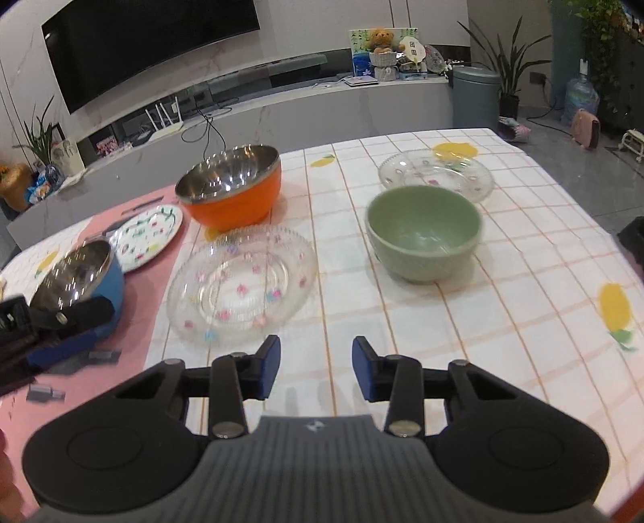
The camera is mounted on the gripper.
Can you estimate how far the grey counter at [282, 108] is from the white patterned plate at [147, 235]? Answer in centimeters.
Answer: I'd say 113.7 centimeters.
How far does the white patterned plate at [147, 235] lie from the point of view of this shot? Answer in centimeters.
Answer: Somewhere near 38.3 centimeters.
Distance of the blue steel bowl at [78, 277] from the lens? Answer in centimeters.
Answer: I'd estimate 26.9 centimeters.
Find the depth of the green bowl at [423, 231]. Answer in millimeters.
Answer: Estimated at 266 millimeters.
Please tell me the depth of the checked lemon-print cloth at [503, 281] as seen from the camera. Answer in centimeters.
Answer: Looks like 23.0 centimeters.
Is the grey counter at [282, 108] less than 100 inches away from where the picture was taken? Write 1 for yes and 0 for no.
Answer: 1
